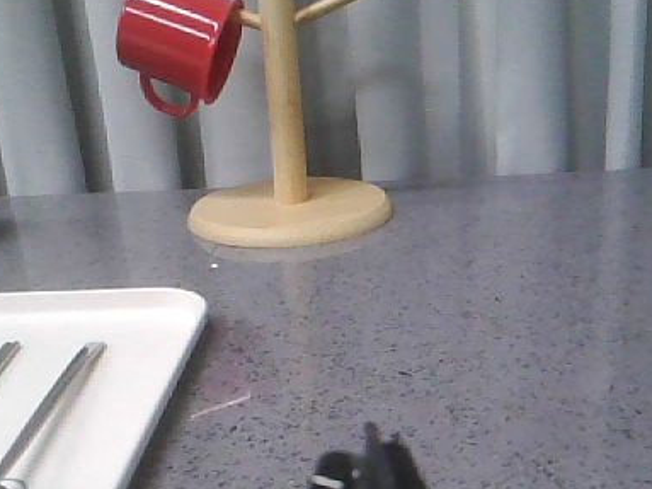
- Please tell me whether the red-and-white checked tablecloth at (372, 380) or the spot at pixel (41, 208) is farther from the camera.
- not in frame
- How far away does the tray at (138, 408) sit from the point where this was shot? Roughly is fine. Spell it out.
- thirty-six centimetres
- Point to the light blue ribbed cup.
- not in this picture
